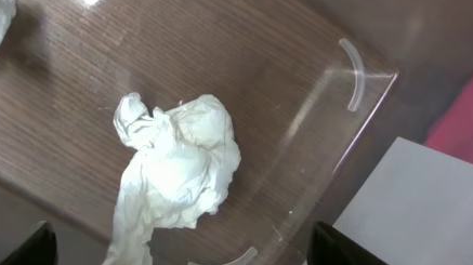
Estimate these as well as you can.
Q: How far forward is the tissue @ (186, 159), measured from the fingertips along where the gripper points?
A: 5 centimetres
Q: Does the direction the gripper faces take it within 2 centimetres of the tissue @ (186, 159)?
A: Yes
